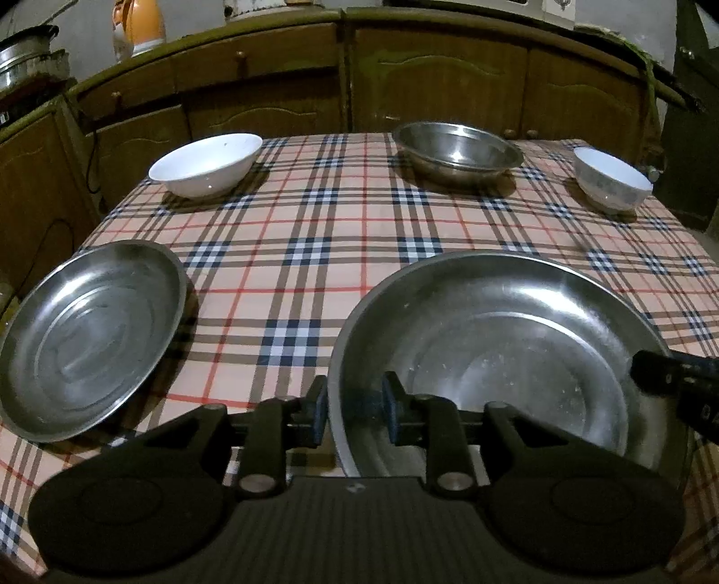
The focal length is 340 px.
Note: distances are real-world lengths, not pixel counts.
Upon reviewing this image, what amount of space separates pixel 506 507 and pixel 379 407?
0.116 m

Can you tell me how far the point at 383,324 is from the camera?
188mm

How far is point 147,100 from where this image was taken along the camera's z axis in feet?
1.813

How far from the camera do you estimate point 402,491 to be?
0.190 ft

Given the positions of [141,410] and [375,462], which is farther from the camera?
[141,410]

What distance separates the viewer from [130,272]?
10.11 inches

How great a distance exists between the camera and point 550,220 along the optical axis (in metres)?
0.325

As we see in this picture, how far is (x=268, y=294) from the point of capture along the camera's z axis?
250 mm

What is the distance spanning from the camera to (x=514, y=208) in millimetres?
339

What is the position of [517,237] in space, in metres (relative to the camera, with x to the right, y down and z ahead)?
(0.155, -0.068, 0.297)

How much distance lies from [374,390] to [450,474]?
10.6cm

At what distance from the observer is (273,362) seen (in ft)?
0.683

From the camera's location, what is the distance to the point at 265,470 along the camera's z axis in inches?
2.54

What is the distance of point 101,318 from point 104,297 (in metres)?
0.027

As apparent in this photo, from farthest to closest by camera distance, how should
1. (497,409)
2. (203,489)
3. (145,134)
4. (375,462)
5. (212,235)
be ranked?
(145,134) → (212,235) → (375,462) → (497,409) → (203,489)

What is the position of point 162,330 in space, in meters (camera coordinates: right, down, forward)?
(-0.141, 0.017, 0.213)

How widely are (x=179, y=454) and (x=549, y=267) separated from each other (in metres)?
0.237

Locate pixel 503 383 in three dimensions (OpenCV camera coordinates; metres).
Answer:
(0.087, 0.046, 0.184)

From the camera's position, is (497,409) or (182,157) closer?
(497,409)

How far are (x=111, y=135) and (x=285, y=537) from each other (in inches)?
38.15

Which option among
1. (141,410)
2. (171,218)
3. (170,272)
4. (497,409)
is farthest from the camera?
(171,218)

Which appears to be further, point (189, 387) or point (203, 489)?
point (189, 387)

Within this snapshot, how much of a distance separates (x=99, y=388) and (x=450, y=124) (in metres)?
0.499
